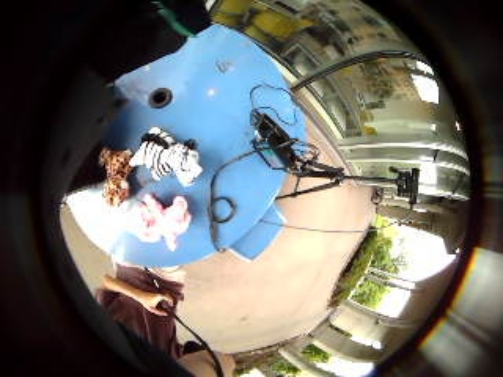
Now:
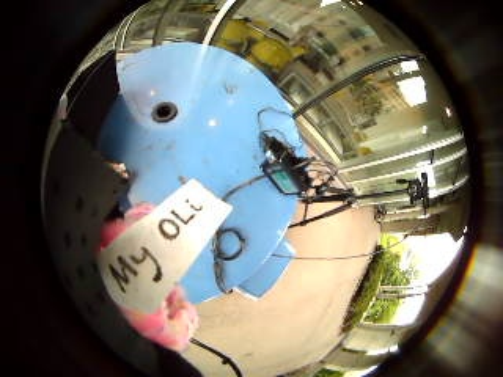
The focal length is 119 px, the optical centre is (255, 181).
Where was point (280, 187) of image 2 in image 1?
[269, 162]
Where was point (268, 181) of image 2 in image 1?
[257, 156]
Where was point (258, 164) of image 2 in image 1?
[249, 140]
